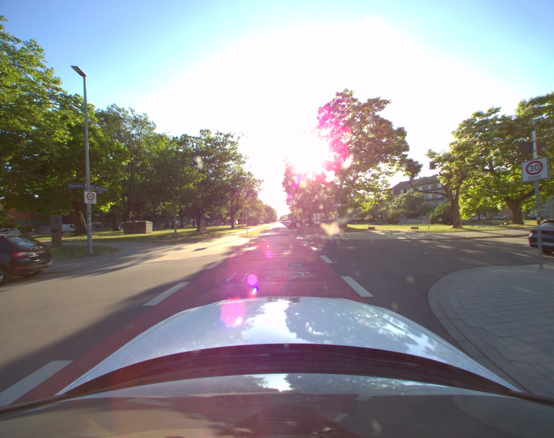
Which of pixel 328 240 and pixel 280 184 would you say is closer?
pixel 328 240

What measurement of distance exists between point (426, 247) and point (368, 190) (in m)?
19.1

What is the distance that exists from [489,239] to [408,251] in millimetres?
9026

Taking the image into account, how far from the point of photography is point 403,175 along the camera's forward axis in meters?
27.1

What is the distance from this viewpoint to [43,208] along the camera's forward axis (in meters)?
22.2

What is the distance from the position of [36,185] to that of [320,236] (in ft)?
84.7

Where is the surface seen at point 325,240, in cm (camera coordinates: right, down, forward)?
(334, 165, 1544)

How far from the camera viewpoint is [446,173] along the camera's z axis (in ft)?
66.3

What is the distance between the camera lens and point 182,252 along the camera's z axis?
1098 cm

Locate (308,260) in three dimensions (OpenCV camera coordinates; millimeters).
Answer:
(1010, 1562, 7694)

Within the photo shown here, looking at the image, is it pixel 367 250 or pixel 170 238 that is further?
pixel 170 238

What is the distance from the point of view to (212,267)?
23.1ft

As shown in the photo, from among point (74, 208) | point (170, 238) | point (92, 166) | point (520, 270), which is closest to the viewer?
point (520, 270)

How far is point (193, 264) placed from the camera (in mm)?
7849

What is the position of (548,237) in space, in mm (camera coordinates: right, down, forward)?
(9809, 729, 7608)

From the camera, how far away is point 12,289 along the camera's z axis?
5.29 m

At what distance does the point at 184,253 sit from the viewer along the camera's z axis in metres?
10.6

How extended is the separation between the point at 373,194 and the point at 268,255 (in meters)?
22.4

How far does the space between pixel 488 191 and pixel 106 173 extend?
41.0 metres

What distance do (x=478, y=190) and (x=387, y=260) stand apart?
87.9 feet

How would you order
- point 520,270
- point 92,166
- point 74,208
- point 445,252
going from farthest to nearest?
point 74,208 > point 92,166 > point 445,252 > point 520,270

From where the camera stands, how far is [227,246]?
1365 cm

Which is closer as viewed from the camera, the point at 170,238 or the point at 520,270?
the point at 520,270
